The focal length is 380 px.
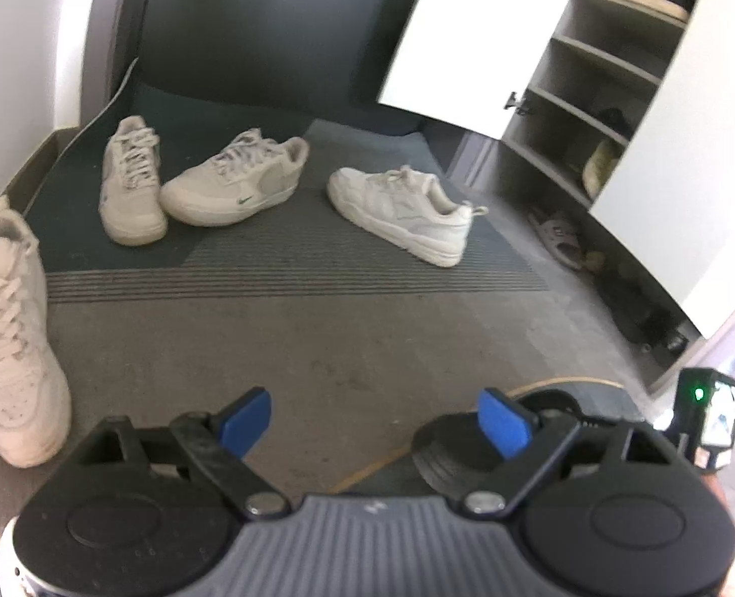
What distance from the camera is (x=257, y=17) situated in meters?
0.69

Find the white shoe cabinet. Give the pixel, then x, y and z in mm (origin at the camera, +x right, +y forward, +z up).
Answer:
(572,138), at (668, 1013, 531)

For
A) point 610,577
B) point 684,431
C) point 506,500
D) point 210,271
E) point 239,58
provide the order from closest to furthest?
point 610,577 → point 506,500 → point 684,431 → point 210,271 → point 239,58

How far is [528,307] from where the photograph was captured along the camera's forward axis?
2.154ft

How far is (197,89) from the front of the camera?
30.35 inches

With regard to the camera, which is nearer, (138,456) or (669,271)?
(138,456)

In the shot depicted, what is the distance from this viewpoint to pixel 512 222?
97.0 centimetres

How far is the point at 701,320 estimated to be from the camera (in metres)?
0.49

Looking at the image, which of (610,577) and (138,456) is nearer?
(610,577)

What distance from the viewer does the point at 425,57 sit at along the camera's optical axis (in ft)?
2.38

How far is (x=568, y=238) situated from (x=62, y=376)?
3.609 feet

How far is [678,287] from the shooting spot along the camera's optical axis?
0.54 m

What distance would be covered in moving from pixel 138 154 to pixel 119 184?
5.6 cm

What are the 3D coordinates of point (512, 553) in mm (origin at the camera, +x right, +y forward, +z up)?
(23, 46, -40)

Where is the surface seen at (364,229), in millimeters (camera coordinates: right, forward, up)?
(-6, 660, 124)

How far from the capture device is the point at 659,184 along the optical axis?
0.55 m

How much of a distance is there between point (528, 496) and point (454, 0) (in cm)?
92.1

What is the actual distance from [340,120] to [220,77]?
36.8 centimetres
